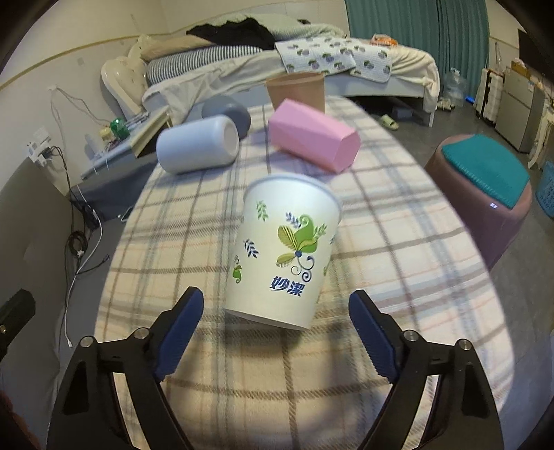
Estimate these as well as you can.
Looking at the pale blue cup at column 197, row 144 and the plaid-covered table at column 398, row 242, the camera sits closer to the plaid-covered table.
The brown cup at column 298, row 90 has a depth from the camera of 23.1 centimetres.
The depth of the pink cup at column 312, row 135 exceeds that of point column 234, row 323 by 5.9 centimetres.
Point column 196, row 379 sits 11.8 centimetres from the camera.
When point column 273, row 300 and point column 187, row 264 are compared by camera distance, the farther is point column 187, row 264.
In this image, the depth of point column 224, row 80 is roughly 95.2 centimetres.
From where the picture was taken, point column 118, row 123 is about 61.3 centimetres away.
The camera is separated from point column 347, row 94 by 103.2 centimetres.
